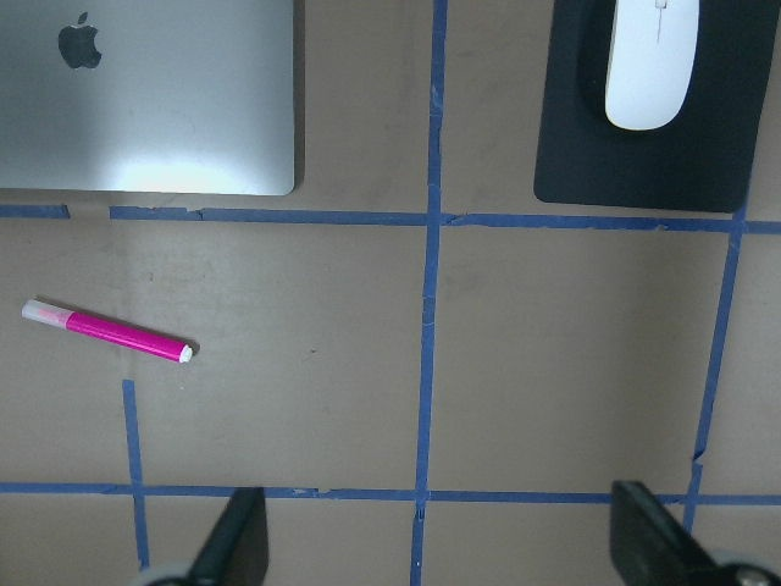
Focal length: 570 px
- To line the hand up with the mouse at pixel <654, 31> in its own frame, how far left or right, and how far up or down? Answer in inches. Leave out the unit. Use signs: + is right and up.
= [+7, +8]
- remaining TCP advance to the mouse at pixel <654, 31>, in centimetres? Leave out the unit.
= 25
